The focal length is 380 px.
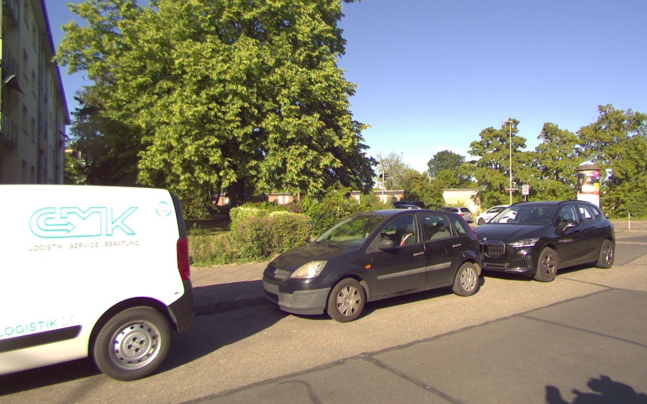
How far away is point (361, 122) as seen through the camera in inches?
725

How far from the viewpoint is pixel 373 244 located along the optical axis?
5452 mm

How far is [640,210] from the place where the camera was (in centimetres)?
3284

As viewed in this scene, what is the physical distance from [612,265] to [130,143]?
16.1m

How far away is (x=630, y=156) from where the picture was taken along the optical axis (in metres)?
32.7

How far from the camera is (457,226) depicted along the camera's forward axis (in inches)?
253

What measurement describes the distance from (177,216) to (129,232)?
1.44ft

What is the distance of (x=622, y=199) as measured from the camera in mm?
32801

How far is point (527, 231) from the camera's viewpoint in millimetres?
7320

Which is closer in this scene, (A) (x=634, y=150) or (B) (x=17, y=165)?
(B) (x=17, y=165)

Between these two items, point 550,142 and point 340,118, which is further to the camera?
point 550,142

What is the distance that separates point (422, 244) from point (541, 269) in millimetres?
3275

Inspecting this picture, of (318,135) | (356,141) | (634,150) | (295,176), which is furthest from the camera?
(634,150)

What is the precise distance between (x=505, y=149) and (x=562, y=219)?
1282 inches

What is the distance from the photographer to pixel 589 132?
3338 centimetres

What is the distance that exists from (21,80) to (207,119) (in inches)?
494

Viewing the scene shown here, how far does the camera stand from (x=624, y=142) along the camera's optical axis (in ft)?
110

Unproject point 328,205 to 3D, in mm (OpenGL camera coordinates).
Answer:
(221, -144, -15836)

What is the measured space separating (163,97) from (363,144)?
1085 cm

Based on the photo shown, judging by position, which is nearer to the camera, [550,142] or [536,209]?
[536,209]

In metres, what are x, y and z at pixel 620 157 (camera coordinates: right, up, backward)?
(25.48, 3.71, -31.89)

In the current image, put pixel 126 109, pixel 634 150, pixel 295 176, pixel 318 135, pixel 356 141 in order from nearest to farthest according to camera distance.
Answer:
1. pixel 295 176
2. pixel 318 135
3. pixel 126 109
4. pixel 356 141
5. pixel 634 150

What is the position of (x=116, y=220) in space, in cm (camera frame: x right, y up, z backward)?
(-184, -16, -348)
